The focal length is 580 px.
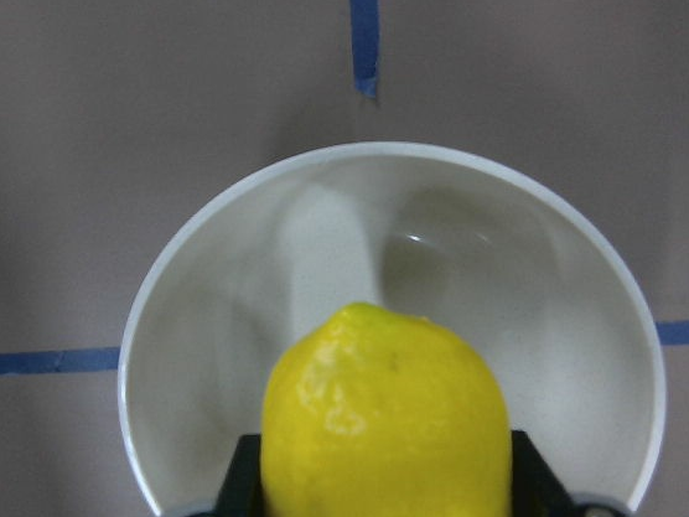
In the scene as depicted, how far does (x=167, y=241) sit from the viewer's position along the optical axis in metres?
0.229

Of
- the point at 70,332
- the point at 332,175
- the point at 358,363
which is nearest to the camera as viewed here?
the point at 358,363

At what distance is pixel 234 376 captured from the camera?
21.5 cm

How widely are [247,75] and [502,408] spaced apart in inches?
5.76

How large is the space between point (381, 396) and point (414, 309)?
0.101m

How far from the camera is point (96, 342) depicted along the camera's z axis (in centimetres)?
24.2

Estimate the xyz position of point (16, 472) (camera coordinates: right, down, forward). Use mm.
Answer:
(-149, 98, 261)

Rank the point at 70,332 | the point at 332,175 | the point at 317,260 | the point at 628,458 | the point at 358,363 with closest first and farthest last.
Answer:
the point at 358,363, the point at 628,458, the point at 332,175, the point at 317,260, the point at 70,332

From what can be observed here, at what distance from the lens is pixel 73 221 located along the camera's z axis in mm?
230

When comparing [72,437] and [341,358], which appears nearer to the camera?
[341,358]

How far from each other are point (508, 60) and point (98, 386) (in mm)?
211

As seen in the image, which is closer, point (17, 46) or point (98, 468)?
point (17, 46)

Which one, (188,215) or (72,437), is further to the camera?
(72,437)

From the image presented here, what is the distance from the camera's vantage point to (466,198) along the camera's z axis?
0.213 metres

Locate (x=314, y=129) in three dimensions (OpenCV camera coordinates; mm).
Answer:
(-11, -48, 215)

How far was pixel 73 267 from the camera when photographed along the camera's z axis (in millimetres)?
235

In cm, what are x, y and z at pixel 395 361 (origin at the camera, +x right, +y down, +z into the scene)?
(1.2, 2.4, 13.4)

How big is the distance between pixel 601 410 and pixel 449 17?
0.467ft

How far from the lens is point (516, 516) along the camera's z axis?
135 millimetres

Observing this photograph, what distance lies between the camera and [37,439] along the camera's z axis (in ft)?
0.838

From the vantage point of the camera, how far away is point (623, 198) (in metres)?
0.212

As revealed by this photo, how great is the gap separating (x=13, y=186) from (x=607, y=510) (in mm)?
231

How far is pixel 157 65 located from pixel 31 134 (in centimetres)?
5.9
